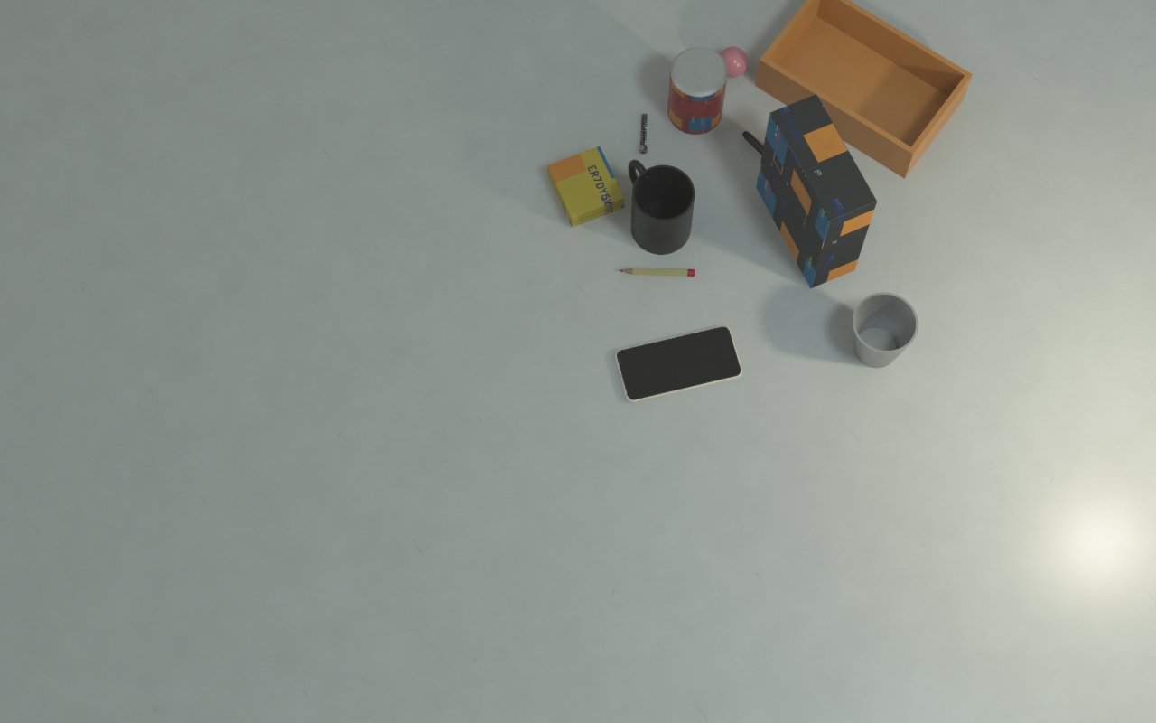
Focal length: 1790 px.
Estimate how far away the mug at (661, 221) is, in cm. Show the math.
True span ≈ 11.5 cm
Opposite edges: (661, 165), (661, 254)
Span in the image = 254 - 165 = 89 px
Distance from the camera = focal length × true span / span in the image = 1790 × 11.5 / 89 = 231.3 cm
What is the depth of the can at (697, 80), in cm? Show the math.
True span ≈ 12.0 cm
Opposite edges: (693, 134), (701, 47)
Span in the image = √((701 - 693)² + (134 - 47)²) = 87 px
Distance from the camera = focal length × true span / span in the image = 1790 × 12.0 / 87 = 246.9 cm
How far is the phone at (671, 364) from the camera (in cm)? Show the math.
True span ≈ 15.2 cm
Opposite edges: (620, 377), (736, 350)
Span in the image = √((736 - 620)² + (377 - 350)²) = 119 px
Distance from the camera = focal length × true span / span in the image = 1790 × 15.2 / 119 = 228.6 cm
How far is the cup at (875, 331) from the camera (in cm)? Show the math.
True span ≈ 9.1 cm
Opposite edges: (854, 353), (906, 301)
Span in the image = √((906 - 854)² + (353 - 301)²) = 74 px
Distance from the camera = focal length × true span / span in the image = 1790 × 9.1 / 74 = 220.1 cm
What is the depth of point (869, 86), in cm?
241.6
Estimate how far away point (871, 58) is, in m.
2.432
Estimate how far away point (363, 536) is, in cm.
219.8
